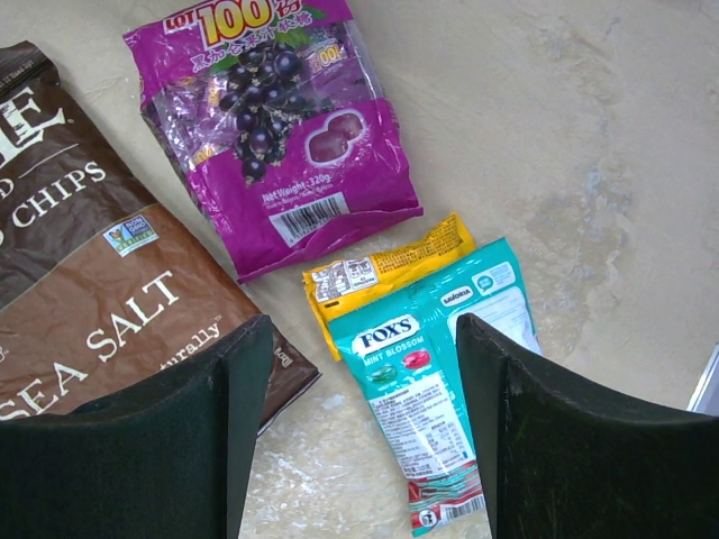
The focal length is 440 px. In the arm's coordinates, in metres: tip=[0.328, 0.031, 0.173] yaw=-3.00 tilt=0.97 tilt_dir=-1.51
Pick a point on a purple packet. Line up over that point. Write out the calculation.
Purple packet: at (265, 107)
Going straight down, the gripper lands at: (340, 315)
Gap right in the picture ≈ -0.045 m
Gap up in the picture ≈ 0.118 m
Picture right, in the arm's axes = (cos(yaw), sin(yaw)) = (cos(-3.00), sin(-3.00)) = (-0.990, -0.141)
Picture up, in the arm's axes = (-sin(yaw), cos(yaw)) = (0.141, -0.990)
Move = gap right × picture right + gap up × picture up = -0.045 × (-0.990, -0.141) + 0.118 × (0.141, -0.990) = (0.061, -0.110) m
Goal = tip + move = (0.328, 0.031) + (0.061, -0.110) = (0.389, -0.079) m
Distance to move = √(0.061² + (-0.110)²) = 0.126 m
Lined up to begin with (within 0.02 m)? 0.126 ≥ 0.02, so no
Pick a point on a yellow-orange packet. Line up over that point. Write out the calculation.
Yellow-orange packet: at (340, 286)
Going straight down, the gripper lands at: (340, 315)
Gap right in the picture ≈ 0.001 m
Gap up in the picture ≈ 0.019 m
Picture right, in the arm's axes = (cos(yaw), sin(yaw)) = (cos(-3.00), sin(-3.00)) = (-0.990, -0.141)
Picture up, in the arm's axes = (-sin(yaw), cos(yaw)) = (0.141, -0.990)
Move = gap right × picture right + gap up × picture up = 0.001 × (-0.990, -0.141) + 0.019 × (0.141, -0.990) = (0.002, -0.019) m
Goal = tip + move = (0.328, 0.031) + (0.002, -0.019) = (0.330, 0.012) m
Distance to move = √(0.002² + (-0.019)²) = 0.019 m
Lined up to begin with (within 0.02 m)? 0.019 < 0.02, so yes
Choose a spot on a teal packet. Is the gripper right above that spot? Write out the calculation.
Teal packet: at (396, 343)
Going straight down, the gripper lands at: (340, 315)
Gap right in the picture ≈ 0.036 m
Gap up in the picture ≈ -0.017 m
Picture right, in the arm's axes = (cos(yaw), sin(yaw)) = (cos(-3.00), sin(-3.00)) = (-0.990, -0.141)
Picture up, in the arm's axes = (-sin(yaw), cos(yaw)) = (0.141, -0.990)
Move = gap right × picture right + gap up × picture up = 0.036 × (-0.990, -0.141) + (-0.017) × (0.141, -0.990) = (-0.038, 0.012) m
Goal = tip + move = (0.328, 0.031) + (-0.038, 0.012) = (0.290, 0.043) m
Distance to move = √((-0.038)² + 0.012²) = 0.040 m
Lined up (within 0.02 m)? 0.040 ≥ 0.02, so no
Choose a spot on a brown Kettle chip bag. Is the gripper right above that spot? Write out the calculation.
Brown Kettle chip bag: at (114, 294)
Going straight down, the gripper lands at: (340, 315)
Gap right in the picture ≈ -0.129 m
Gap up in the picture ≈ 0.013 m
Picture right, in the arm's axes = (cos(yaw), sin(yaw)) = (cos(-3.00), sin(-3.00)) = (-0.990, -0.141)
Picture up, in the arm's axes = (-sin(yaw), cos(yaw)) = (0.141, -0.990)
Move = gap right × picture right + gap up × picture up = -0.129 × (-0.990, -0.141) + 0.013 × (0.141, -0.990) = (0.130, 0.005) m
Goal = tip + move = (0.328, 0.031) + (0.130, 0.005) = (0.458, 0.036) m
Distance to move = √(0.130² + 0.005²) = 0.130 m
Lined up (within 0.02 m)? 0.130 ≥ 0.02, so no
